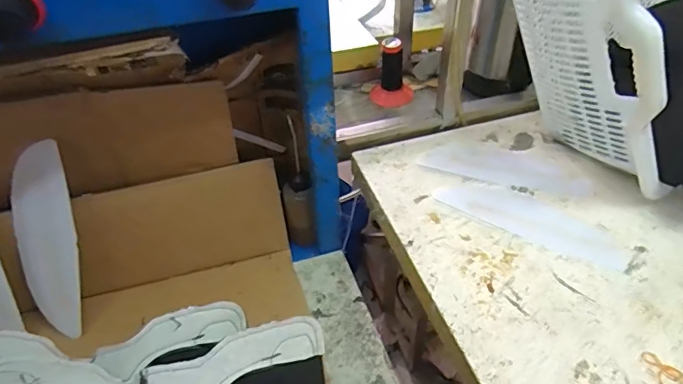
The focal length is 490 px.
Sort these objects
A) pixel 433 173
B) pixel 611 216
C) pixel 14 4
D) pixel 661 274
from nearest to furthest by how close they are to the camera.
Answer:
pixel 14 4, pixel 661 274, pixel 611 216, pixel 433 173

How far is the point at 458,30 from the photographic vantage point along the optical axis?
0.623 meters

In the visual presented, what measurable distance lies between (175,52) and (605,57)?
1.434 ft

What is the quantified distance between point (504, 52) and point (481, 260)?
39.8cm

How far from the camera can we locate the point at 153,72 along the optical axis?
48.6 centimetres

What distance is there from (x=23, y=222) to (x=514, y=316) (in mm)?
526

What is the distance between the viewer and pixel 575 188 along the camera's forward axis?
61.1cm

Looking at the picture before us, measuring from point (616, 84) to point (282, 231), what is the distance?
422 millimetres

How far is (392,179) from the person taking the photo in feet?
2.101

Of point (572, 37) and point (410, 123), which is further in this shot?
point (410, 123)

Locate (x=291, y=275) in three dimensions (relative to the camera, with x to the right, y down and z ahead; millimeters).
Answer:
(-64, 106, 621)

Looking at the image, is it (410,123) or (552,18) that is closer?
(552,18)

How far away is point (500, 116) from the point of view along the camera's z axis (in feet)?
2.414

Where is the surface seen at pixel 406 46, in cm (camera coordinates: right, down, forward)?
(11.0, -24.5, 82.4)

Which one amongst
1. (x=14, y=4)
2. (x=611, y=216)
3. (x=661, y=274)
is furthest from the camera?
(x=611, y=216)

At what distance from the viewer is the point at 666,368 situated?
438 mm

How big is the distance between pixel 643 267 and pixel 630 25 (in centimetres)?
25.2

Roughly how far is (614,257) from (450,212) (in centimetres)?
18.2

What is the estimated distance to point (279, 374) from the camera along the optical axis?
364mm

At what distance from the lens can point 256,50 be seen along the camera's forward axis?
1.693 ft

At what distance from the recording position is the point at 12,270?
55.6 centimetres

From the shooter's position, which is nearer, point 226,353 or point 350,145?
point 226,353

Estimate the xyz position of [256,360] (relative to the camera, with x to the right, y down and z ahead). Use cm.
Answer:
(-6.2, 12.4, 36.0)
